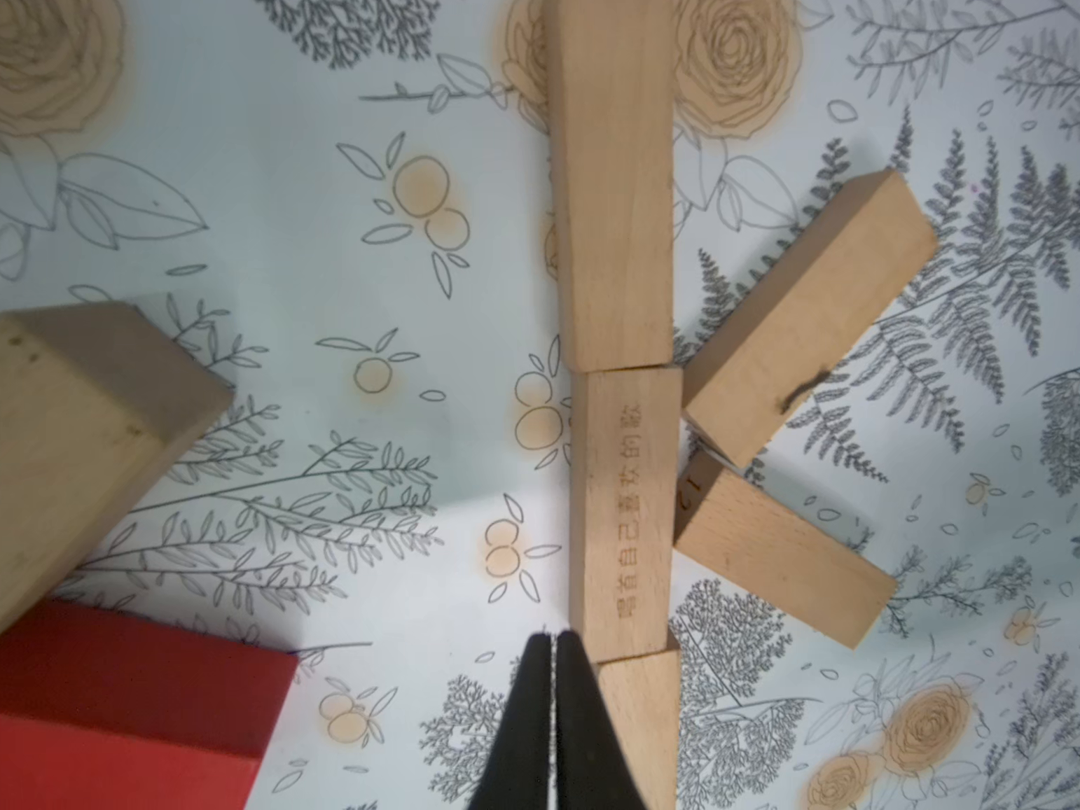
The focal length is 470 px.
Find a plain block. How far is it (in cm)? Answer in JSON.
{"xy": [835, 280], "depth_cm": 11.8}
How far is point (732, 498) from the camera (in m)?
0.125
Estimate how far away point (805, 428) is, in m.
0.142
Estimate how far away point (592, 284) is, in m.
0.105
